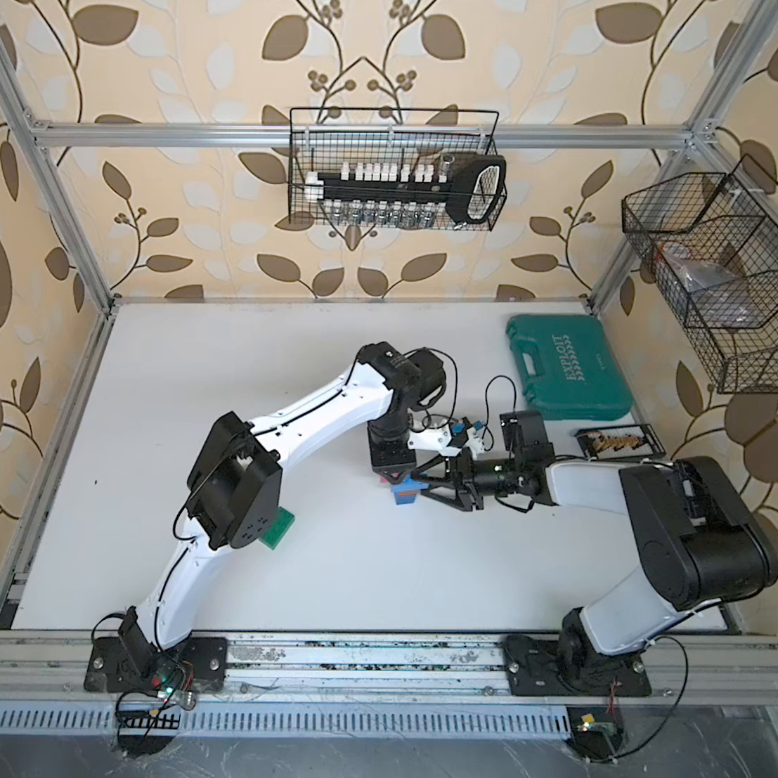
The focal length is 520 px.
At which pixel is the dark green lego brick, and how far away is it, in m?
(282, 521), 0.882 m
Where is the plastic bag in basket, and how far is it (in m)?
(715, 294), 0.710 m
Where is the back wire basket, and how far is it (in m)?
(321, 140), 0.926 m
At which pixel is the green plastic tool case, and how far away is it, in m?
(569, 368), 1.036 m
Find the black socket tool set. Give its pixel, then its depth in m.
(457, 189), 0.848 m
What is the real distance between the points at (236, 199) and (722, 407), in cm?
96.6
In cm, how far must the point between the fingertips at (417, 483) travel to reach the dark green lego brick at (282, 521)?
23.7
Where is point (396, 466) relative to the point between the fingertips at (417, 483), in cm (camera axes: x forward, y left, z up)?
-12.6, 5.3, 5.7
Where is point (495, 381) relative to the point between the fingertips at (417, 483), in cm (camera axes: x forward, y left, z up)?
-0.9, -13.0, 17.4
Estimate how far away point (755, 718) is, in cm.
74.1
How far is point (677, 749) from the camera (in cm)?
69.1
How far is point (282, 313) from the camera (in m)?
1.220
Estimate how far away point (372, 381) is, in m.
0.623
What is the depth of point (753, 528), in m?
0.476
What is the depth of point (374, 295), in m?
1.260
